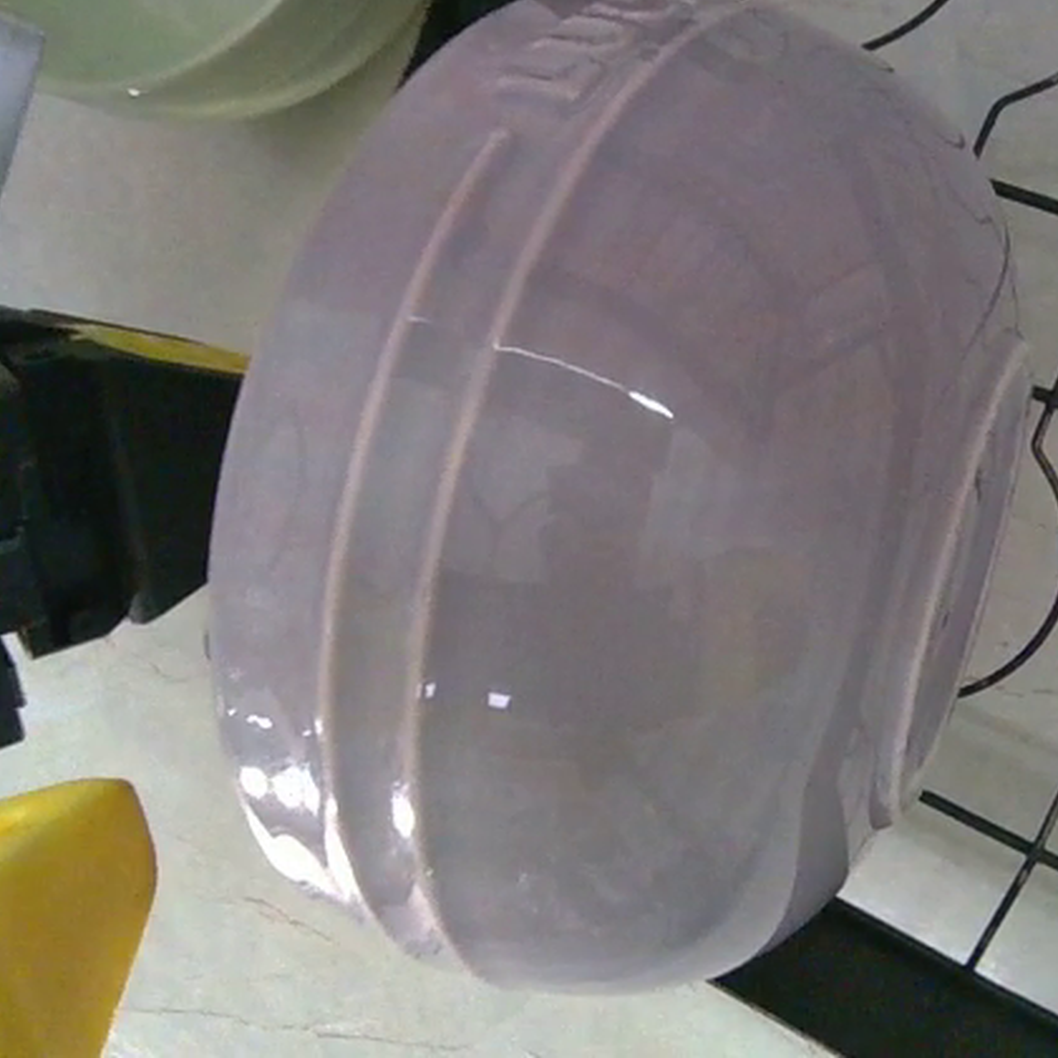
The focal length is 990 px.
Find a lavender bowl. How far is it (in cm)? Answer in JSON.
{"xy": [608, 479], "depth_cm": 9.4}
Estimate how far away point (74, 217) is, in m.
0.320
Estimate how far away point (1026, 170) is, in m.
0.228
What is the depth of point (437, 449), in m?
0.093
